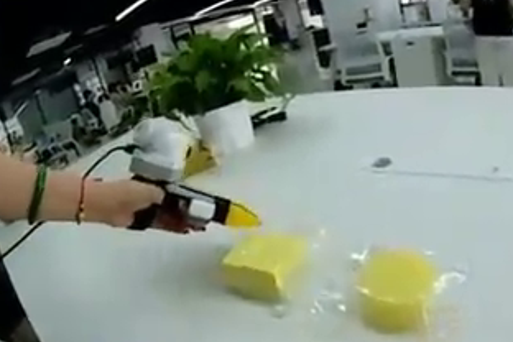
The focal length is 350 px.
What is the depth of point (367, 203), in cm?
52.4
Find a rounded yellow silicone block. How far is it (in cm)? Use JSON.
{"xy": [398, 278], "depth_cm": 31.6}
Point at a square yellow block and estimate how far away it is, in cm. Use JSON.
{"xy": [263, 265], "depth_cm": 38.7}
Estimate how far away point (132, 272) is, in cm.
52.0
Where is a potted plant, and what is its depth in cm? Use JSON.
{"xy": [209, 84], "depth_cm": 76.2}
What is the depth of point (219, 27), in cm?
555.6
